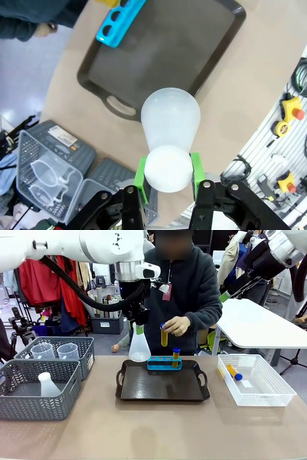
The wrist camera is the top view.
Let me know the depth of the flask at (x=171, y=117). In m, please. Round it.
around 0.18 m
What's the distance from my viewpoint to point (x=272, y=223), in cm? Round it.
around 6 cm
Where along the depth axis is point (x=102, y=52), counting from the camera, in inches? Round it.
around 16 in
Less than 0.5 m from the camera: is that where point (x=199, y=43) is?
yes
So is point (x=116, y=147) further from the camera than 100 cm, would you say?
no
